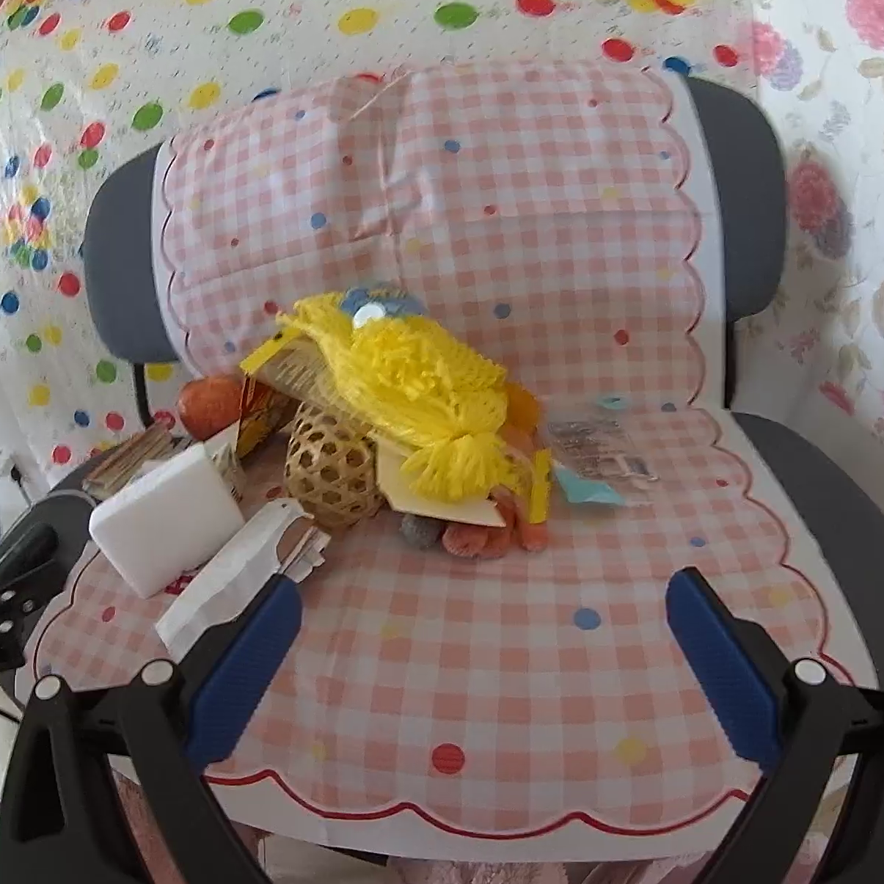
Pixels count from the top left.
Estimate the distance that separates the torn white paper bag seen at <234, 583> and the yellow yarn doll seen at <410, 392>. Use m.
0.154
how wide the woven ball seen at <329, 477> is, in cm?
7.8
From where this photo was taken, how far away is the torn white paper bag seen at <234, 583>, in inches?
9.1
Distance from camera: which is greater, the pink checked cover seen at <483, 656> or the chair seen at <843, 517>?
chair
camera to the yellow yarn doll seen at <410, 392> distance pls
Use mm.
237
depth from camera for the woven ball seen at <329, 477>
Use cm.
26.8
